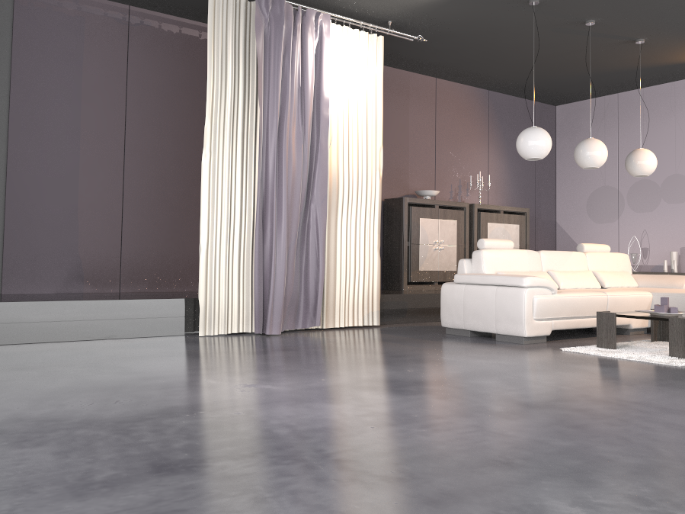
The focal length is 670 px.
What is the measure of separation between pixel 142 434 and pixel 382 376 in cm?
162

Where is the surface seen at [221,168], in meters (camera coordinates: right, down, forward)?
(-1.00, -0.73, 5.54)

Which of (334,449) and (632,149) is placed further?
(632,149)

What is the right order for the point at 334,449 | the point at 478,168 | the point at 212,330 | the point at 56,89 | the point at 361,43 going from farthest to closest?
the point at 478,168 → the point at 361,43 → the point at 56,89 → the point at 212,330 → the point at 334,449

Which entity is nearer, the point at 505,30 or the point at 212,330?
the point at 212,330

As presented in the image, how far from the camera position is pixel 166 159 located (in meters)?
6.47

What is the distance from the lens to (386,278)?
26.2ft

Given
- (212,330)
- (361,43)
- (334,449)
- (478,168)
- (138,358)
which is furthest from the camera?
(478,168)

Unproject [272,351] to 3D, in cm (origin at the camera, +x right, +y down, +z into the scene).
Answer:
(-48, 65, 464)

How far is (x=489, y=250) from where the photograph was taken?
6.08 m

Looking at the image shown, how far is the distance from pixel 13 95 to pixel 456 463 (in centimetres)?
513

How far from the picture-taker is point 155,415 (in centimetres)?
272

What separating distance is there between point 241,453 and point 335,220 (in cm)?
415

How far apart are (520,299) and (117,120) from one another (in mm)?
3923

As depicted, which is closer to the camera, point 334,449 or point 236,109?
point 334,449

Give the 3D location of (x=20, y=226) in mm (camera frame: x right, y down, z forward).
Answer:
(-2742, -256, 5702)

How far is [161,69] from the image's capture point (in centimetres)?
643

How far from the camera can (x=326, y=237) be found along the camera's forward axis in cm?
616

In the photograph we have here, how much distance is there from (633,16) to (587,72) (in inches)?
75.0

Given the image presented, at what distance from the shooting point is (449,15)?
641cm

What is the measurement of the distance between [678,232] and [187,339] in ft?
21.3

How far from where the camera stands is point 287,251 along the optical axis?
18.9ft

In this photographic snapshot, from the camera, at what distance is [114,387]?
10.7 ft
